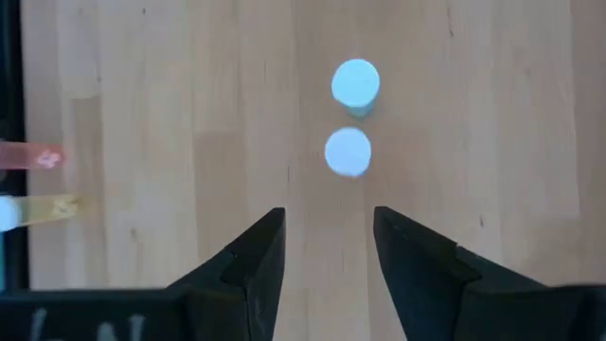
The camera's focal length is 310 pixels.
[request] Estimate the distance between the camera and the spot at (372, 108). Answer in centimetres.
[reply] 22.4 centimetres
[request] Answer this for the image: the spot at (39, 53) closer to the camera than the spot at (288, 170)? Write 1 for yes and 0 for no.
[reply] 0
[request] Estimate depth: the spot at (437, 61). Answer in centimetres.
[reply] 21.4 centimetres
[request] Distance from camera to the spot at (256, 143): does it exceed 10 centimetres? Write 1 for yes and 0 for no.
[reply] 1
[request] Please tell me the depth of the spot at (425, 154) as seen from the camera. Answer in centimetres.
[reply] 21.5 centimetres
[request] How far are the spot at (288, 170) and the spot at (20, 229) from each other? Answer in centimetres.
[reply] 28.3 centimetres
